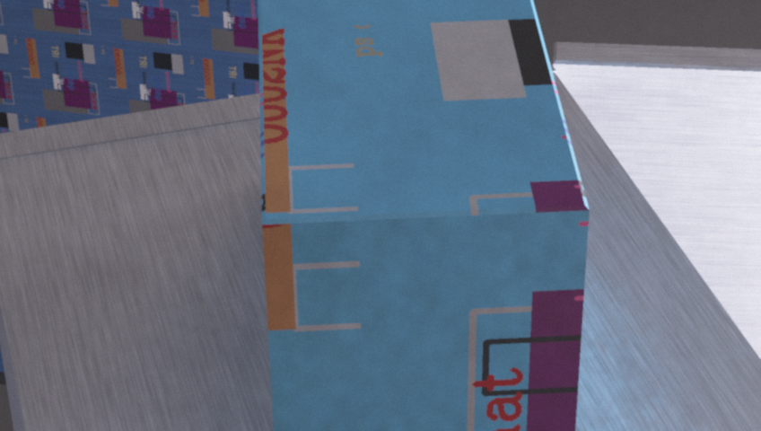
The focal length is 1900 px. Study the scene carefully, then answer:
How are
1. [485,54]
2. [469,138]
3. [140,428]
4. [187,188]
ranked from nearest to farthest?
[469,138]
[485,54]
[140,428]
[187,188]

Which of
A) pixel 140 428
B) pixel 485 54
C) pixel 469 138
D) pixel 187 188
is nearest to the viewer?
pixel 469 138

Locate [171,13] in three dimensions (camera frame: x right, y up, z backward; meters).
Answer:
(-0.113, 0.109, -1.029)

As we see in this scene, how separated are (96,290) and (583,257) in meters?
0.181

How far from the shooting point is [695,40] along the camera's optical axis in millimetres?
1856

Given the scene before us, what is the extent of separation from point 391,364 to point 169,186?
0.181 m

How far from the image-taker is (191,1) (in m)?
1.021

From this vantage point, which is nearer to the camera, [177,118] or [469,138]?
[469,138]

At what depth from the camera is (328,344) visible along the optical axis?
1.300ft

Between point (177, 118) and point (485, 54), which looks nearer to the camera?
point (485, 54)

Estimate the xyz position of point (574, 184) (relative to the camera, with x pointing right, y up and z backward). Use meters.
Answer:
(0.040, 0.006, -0.387)

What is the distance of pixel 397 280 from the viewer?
0.388m

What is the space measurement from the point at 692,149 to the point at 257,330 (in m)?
0.196

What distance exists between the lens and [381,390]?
40.4cm

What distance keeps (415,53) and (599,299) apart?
11.6 cm

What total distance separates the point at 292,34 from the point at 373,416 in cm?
9.3

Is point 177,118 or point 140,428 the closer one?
point 140,428

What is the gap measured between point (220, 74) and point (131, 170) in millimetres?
476

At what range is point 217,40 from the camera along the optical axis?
103.2cm

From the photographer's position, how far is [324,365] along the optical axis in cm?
39.9

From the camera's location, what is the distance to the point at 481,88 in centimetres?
41.9

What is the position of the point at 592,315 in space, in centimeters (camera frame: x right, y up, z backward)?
(5.7, -2.7, -51.1)

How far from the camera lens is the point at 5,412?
55.50 inches
